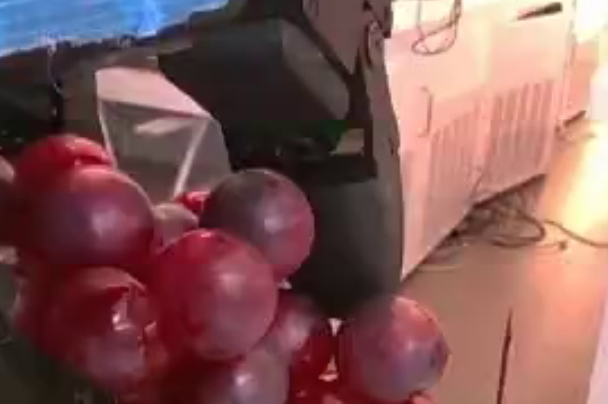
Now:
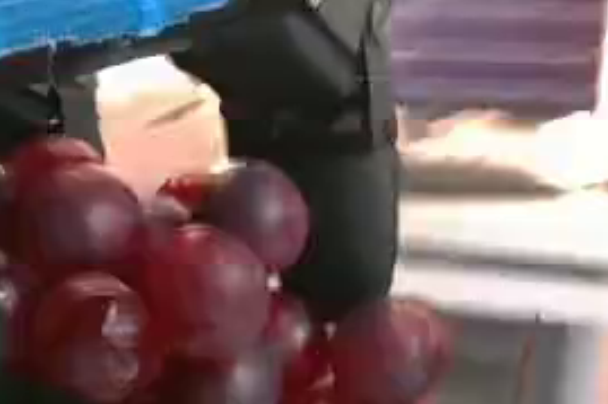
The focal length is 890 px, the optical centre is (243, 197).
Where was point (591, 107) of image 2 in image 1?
out of view
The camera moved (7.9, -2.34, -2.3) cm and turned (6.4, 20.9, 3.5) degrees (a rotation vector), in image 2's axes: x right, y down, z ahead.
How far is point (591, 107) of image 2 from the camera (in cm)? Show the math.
In image 1: out of view, so can't triangulate
Depth ≈ 124.9 cm
